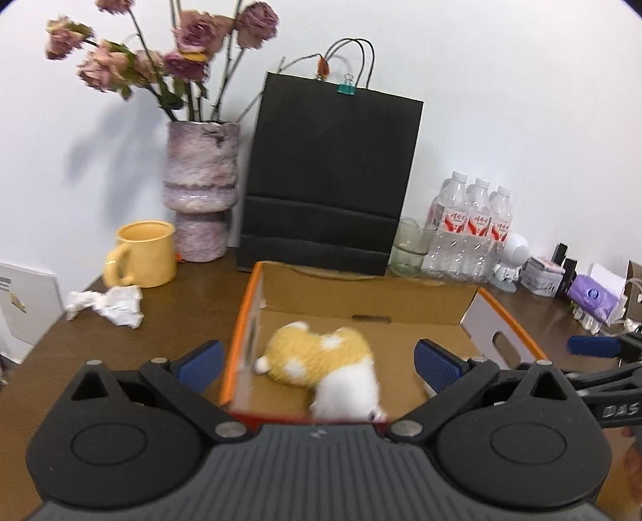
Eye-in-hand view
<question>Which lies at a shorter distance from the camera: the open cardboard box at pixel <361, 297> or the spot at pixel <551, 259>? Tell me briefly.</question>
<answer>Going with the open cardboard box at pixel <361, 297>.</answer>
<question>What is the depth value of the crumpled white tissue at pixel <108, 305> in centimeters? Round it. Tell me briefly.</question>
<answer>Roughly 32 centimeters.</answer>
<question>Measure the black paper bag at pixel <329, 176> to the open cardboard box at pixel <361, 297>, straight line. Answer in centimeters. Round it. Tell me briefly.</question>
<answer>About 19 centimeters apart.</answer>
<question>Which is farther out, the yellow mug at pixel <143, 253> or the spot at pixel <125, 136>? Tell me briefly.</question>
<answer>The spot at pixel <125, 136>.</answer>
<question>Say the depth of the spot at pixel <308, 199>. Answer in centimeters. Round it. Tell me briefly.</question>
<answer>It's about 46 centimeters away.</answer>
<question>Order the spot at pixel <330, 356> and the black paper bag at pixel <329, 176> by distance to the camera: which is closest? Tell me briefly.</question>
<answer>the spot at pixel <330, 356></answer>
